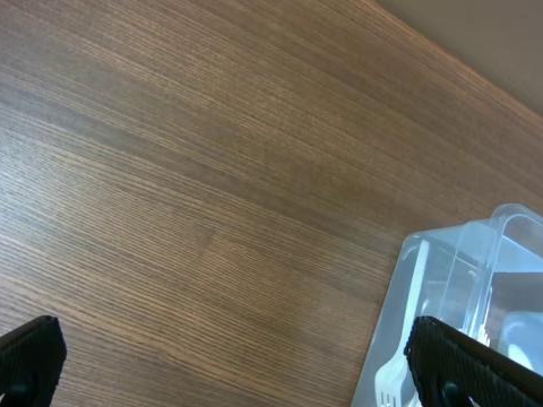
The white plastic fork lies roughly 27 cm from the fingertips.
